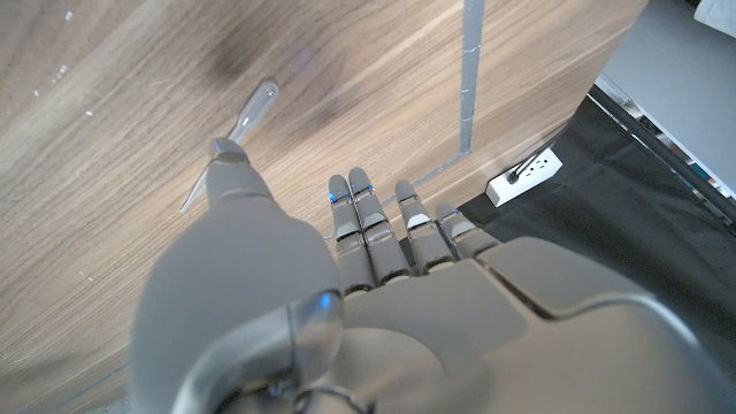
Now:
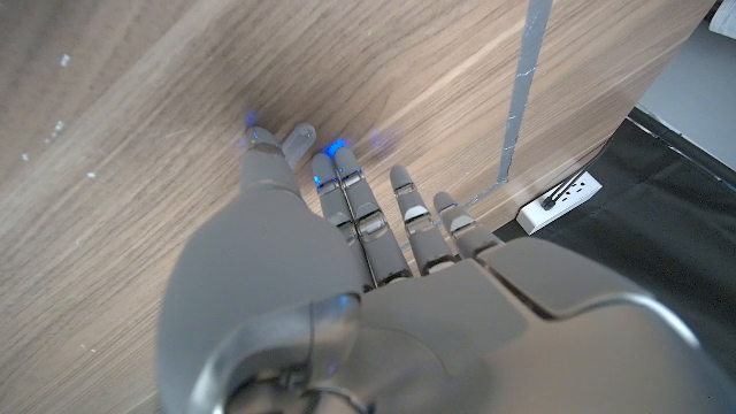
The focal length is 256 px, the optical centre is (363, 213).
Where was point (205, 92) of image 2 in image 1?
[181, 49]
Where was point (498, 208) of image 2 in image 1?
[466, 179]
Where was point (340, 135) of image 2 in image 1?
[303, 94]
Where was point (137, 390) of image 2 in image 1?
[130, 326]
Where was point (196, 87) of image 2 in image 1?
[174, 44]
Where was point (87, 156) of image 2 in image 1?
[86, 97]
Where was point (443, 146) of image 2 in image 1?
[401, 113]
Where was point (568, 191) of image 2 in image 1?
[532, 167]
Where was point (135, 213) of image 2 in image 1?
[125, 151]
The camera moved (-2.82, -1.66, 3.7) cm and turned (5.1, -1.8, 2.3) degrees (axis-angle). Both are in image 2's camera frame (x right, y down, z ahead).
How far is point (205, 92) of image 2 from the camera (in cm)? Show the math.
Match in image 1: (181, 49)
Lens distortion: small, but non-square pixels can throw off triangulation
Depth ~ 11.5 cm
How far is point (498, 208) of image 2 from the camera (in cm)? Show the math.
Match in image 1: (466, 179)
Lens distortion: small
Corrected for the turn = (466, 179) rotated by (-5.1, 1.8, -2.3) degrees = (474, 197)
Shift in x = 474 - 498 = -24 px
Pixels from centre = 474 - 363 = 111 px
Depth = (focal length * move right - pixels from centre * move ahead) / shift = (256 * (-2.82) - 111 * 3.7) / (-24) = (-721.92 - 410.7) / (-24) = -1132.62 / (-24) = 47.2 cm
